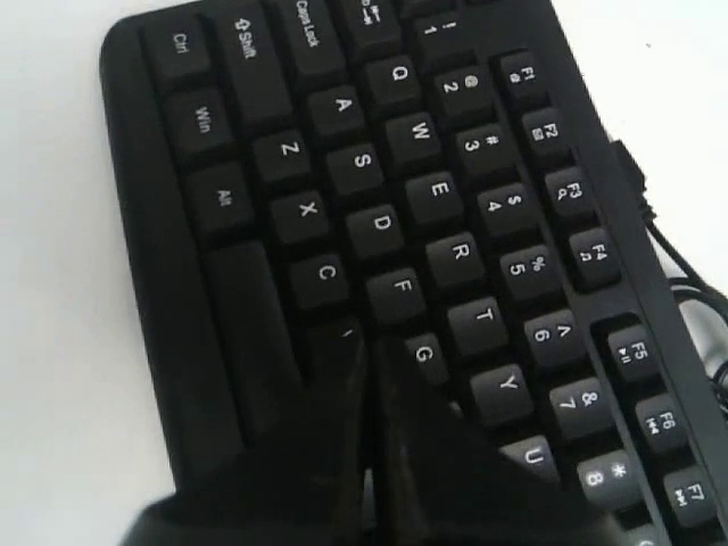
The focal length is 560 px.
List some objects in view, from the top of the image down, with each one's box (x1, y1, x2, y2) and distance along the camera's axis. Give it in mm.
black keyboard: [101, 0, 728, 546]; 161 mm
black cable: [646, 221, 712, 291]; 175 mm
black cable: [668, 276, 702, 290]; 176 mm
black cable: [672, 288, 728, 328]; 170 mm
black cable: [713, 361, 728, 388]; 173 mm
black cable: [712, 382, 728, 414]; 171 mm

